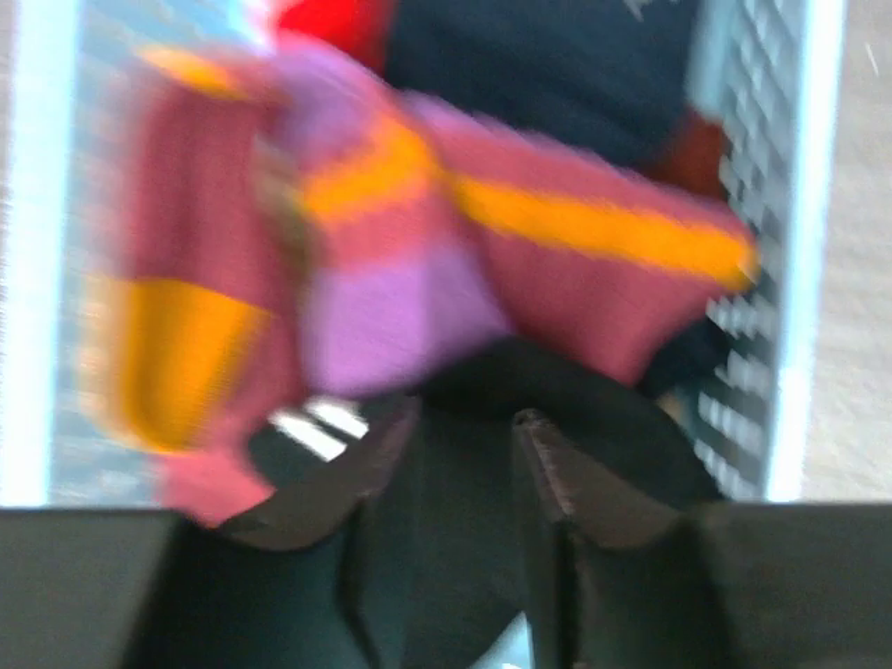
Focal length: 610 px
Question: How far past the fingertips, in the pointing direction, is the light blue basket seen at column 771, row 41?
[A] 4.9in
[B] 2.6in
Answer: [B]

Question: With a tolerance of 2in, is the gripper pointed at the light blue basket seen at column 771, row 41?
[A] Yes
[B] No
Answer: [B]

